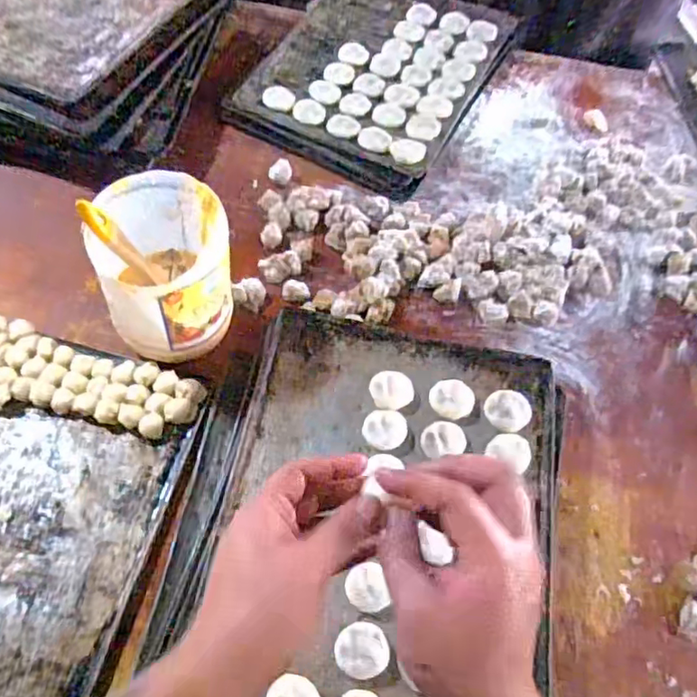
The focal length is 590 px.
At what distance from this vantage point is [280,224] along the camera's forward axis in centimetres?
84.1

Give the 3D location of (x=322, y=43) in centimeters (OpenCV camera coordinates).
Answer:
(-5.0, -51.4, 106.4)

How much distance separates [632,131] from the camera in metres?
1.063

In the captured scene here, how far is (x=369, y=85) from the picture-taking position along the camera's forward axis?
1016mm

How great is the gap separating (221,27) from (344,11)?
247 millimetres

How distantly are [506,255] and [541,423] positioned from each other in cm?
27.0

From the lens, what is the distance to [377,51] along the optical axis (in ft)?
3.499

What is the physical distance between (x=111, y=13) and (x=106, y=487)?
2.437 ft

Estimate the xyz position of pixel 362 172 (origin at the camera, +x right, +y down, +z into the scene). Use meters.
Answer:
(0.017, -0.263, 0.936)

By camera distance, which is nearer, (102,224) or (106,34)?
(102,224)

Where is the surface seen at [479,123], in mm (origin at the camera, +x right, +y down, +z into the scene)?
(208, -361, 1031)

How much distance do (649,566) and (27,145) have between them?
938 millimetres

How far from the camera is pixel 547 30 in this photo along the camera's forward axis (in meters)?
1.151

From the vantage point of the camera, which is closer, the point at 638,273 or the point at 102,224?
the point at 102,224

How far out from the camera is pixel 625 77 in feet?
3.783

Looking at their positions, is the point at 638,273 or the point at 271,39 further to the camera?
the point at 271,39

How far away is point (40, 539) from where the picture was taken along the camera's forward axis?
1.868 feet

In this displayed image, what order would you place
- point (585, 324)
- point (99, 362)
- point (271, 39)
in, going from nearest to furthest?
point (99, 362)
point (585, 324)
point (271, 39)

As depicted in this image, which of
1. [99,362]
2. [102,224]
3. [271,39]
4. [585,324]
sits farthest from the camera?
[271,39]

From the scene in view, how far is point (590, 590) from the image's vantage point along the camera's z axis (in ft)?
2.064

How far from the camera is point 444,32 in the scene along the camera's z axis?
43.84 inches

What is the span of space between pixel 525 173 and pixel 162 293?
624 millimetres

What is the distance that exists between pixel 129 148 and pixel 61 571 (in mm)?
576
